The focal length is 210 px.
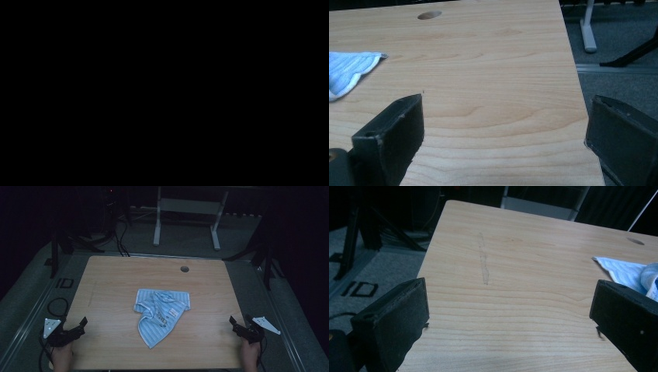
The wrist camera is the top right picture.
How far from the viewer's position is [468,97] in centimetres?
20.7

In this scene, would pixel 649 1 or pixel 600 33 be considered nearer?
pixel 600 33

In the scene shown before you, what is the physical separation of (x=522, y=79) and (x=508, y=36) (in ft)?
0.35

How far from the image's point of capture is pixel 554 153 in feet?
0.49

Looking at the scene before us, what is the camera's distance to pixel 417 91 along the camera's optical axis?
0.725 ft

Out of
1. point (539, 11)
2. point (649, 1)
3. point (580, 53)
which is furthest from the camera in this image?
point (649, 1)

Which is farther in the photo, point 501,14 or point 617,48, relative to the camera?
point 617,48

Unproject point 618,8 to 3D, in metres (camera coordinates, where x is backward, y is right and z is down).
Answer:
(-1.924, 1.131, -0.771)

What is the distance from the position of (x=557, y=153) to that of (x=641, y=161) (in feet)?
0.28

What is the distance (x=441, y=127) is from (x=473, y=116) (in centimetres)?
2.9

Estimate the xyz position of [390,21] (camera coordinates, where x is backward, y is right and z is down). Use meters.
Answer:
(-0.413, -0.210, -0.146)

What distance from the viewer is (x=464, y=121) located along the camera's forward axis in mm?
181

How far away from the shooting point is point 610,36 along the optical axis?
1.53m

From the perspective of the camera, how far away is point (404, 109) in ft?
0.26

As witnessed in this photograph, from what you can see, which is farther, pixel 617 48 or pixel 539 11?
pixel 617 48

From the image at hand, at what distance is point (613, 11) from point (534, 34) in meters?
1.97

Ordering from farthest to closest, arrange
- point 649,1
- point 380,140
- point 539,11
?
point 649,1
point 539,11
point 380,140

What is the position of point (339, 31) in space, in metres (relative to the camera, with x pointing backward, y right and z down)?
(-0.400, -0.310, -0.123)

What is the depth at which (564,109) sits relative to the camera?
182 millimetres

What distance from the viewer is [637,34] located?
59.71 inches

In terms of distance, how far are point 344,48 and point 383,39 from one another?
6.4 cm

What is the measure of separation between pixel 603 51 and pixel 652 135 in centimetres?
151.2

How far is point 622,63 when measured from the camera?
48.14 inches
